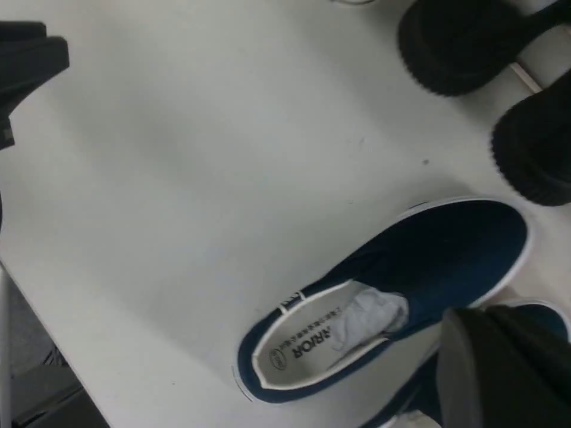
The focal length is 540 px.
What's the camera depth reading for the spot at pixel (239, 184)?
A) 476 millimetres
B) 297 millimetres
A)
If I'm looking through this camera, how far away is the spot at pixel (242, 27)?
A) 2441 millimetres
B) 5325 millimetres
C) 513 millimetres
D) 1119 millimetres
C)
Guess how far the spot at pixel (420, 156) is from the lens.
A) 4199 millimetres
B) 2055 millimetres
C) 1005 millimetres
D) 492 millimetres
D)
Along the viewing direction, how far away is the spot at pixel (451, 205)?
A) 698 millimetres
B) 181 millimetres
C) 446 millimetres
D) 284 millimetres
C)
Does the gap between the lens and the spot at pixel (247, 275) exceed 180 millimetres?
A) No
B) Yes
B)
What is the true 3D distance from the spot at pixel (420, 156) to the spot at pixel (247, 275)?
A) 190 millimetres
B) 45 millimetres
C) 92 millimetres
A)
